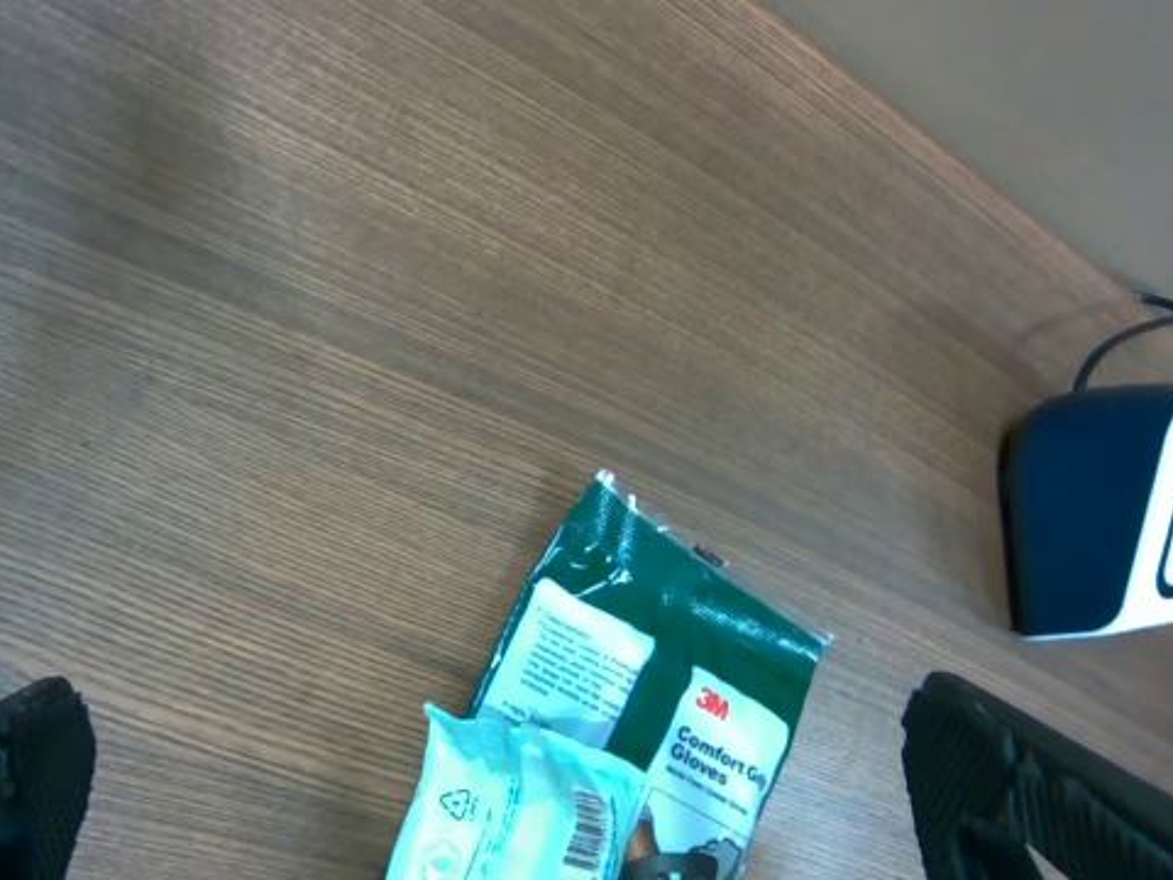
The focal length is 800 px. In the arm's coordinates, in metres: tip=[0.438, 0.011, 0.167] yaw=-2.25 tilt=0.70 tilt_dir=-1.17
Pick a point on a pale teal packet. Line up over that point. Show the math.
Pale teal packet: at (526, 805)
Going straight down, the gripper lands at: (291, 618)
Error right in the picture ≈ 0.071 m
Error up in the picture ≈ -0.057 m
Picture right, in the arm's axes = (cos(yaw), sin(yaw)) = (cos(-2.25), sin(-2.25)) = (-0.628, -0.778)
Picture up, in the arm's axes = (-sin(yaw), cos(yaw)) = (0.778, -0.628)
Move = error right × picture right + error up × picture up = 0.071 × (-0.628, -0.778) + (-0.057) × (0.778, -0.628) = (-0.089, -0.019) m
Goal = tip + move = (0.438, 0.011) + (-0.089, -0.019) = (0.349, -0.008) m
Length of the move = √((-0.089)² + (-0.019)²) = 0.091 m
Lined up already (within 0.02 m)? 0.091 ≥ 0.02, so no
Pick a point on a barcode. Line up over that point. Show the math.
Barcode: at (590, 834)
Going straight down, the gripper lands at: (291, 618)
Error right in the picture ≈ 0.094 m
Error up in the picture ≈ -0.069 m
Picture right, in the arm's axes = (cos(yaw), sin(yaw)) = (cos(-2.25), sin(-2.25)) = (-0.628, -0.778)
Picture up, in the arm's axes = (-sin(yaw), cos(yaw)) = (0.778, -0.628)
Move = error right × picture right + error up × picture up = 0.094 × (-0.628, -0.778) + (-0.069) × (0.778, -0.628) = (-0.113, -0.030) m
Goal = tip + move = (0.438, 0.011) + (-0.113, -0.030) = (0.325, -0.019) m
Length of the move = √((-0.113)² + (-0.030)²) = 0.117 m
Lined up already (within 0.02 m)? 0.117 ≥ 0.02, so no
